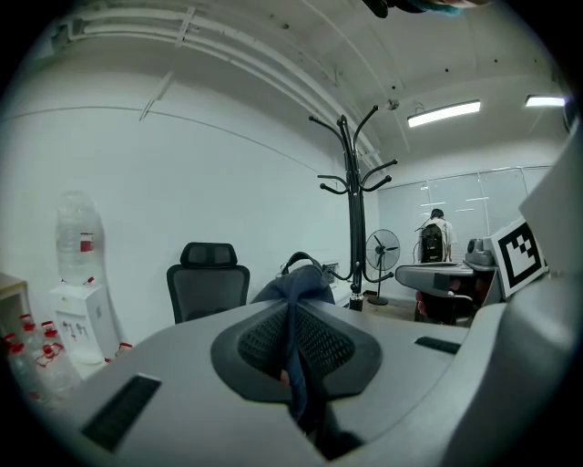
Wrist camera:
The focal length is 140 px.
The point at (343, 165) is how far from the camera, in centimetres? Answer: 255 centimetres
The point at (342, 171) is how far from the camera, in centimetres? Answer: 246 centimetres
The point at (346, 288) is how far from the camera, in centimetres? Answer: 117 centimetres
